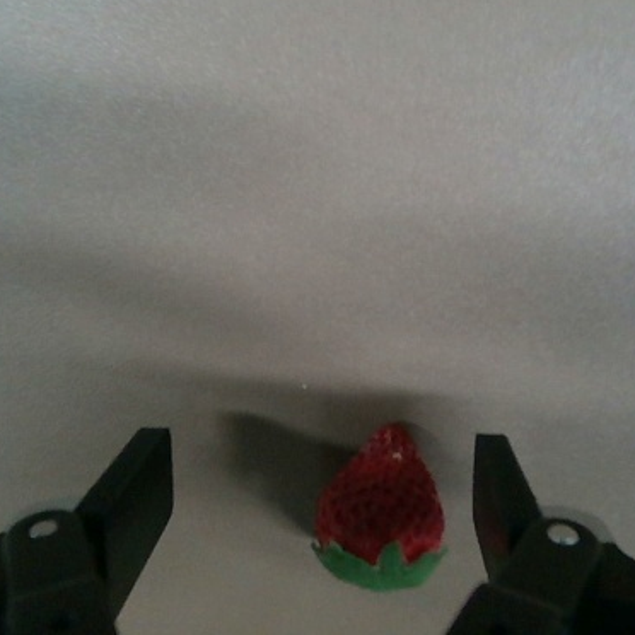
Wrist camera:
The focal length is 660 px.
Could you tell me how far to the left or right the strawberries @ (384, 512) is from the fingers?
1.5 cm to the right
